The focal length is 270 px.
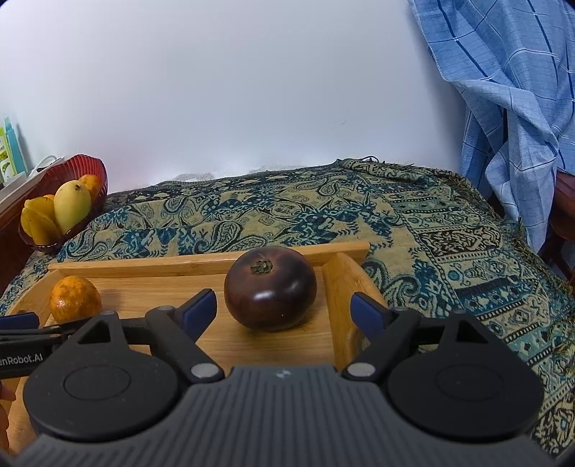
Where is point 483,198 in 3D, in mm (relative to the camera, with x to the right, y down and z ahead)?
(342, -54, 369)

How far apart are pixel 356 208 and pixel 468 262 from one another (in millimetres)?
157

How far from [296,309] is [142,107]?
1.818ft

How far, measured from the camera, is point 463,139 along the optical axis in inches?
18.70

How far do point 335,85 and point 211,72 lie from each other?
252mm

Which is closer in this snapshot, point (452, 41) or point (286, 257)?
point (286, 257)

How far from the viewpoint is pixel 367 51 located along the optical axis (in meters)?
0.432

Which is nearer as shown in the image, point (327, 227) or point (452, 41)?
point (327, 227)

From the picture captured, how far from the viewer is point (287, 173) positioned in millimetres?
486

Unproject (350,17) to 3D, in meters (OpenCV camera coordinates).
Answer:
(0.128, -0.416, 0.393)

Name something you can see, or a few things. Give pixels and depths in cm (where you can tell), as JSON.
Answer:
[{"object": "blue checked cloth", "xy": [510, 90]}, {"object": "paisley cloth", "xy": [359, 212], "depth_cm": 32.7}, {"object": "dark purple round fruit", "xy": [270, 289], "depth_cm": 16.6}]

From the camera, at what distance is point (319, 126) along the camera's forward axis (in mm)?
525

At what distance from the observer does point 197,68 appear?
17.69 inches

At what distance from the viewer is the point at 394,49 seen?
1.397 feet

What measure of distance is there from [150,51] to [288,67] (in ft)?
0.979

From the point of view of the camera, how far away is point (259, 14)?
0.393 metres

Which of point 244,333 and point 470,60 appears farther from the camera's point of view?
point 470,60

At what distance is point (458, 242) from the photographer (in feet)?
0.831
